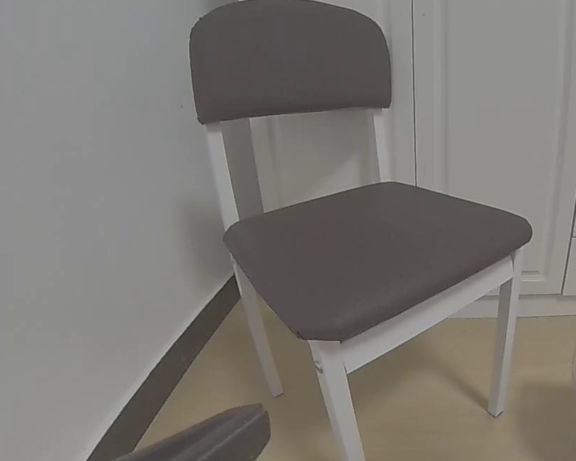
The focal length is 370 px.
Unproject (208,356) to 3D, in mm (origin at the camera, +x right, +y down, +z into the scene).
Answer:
(-231, 340, 1026)

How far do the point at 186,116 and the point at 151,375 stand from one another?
0.656 meters

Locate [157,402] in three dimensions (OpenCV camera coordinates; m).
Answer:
(-0.333, 0.396, 0.863)

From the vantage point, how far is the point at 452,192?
0.794 meters

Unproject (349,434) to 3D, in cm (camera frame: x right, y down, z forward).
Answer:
(6.3, 25.7, 42.7)

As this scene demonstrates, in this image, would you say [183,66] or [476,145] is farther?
[183,66]

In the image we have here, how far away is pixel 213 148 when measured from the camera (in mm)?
641

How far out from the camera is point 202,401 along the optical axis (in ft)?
2.867

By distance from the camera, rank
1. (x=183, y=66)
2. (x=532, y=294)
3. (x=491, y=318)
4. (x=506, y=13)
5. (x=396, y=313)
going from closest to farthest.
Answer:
1. (x=396, y=313)
2. (x=506, y=13)
3. (x=532, y=294)
4. (x=491, y=318)
5. (x=183, y=66)

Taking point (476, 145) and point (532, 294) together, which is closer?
point (476, 145)

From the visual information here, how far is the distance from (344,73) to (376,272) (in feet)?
1.407

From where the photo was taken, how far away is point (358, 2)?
70.7 centimetres

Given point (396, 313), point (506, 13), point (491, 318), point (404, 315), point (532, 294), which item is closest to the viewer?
point (396, 313)

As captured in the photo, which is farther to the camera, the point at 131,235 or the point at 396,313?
the point at 131,235

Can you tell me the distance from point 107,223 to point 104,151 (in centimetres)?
14.7

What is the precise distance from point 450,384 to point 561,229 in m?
0.474

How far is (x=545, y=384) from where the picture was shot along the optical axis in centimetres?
63.6

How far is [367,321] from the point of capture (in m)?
0.350

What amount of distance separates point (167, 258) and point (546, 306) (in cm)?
102.3

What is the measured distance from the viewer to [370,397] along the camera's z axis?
0.769 meters

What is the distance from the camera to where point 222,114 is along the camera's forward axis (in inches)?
23.89

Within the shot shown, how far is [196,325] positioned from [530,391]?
87.8 centimetres

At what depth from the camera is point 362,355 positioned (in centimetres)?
39.1
